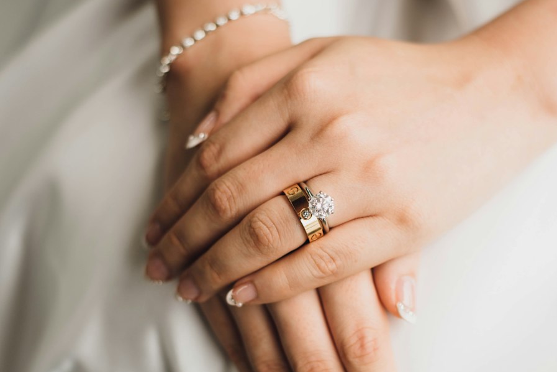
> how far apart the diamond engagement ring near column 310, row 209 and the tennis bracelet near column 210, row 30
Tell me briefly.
It's about 98 mm.
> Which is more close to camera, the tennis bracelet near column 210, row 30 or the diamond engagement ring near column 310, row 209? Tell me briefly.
The diamond engagement ring.
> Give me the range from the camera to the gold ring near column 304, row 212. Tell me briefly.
The gold ring near column 304, row 212 sits about 348 mm away.
